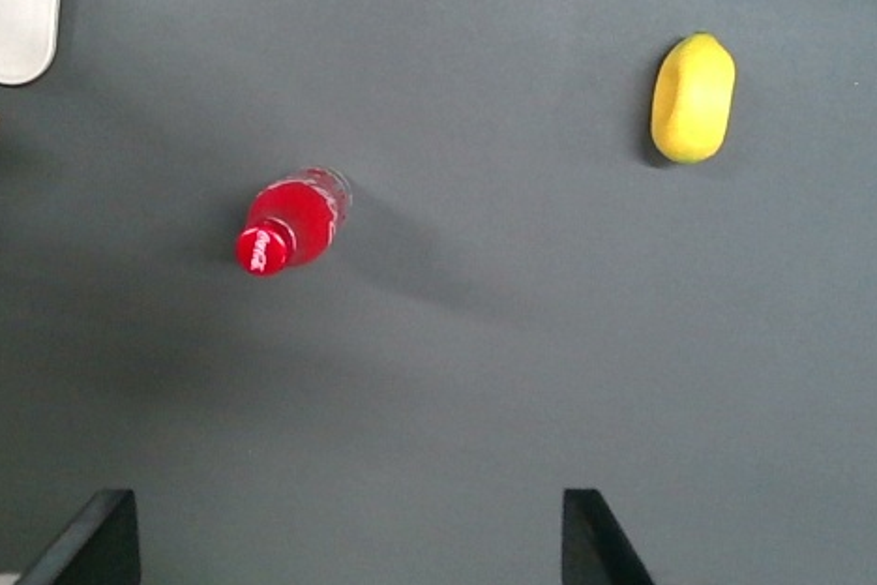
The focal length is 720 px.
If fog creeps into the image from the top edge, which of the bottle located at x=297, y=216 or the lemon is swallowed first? the lemon
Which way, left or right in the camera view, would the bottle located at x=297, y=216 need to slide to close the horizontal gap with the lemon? right
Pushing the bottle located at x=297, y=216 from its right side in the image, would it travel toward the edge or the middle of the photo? the edge
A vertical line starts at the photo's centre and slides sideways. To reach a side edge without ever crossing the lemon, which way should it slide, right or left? left
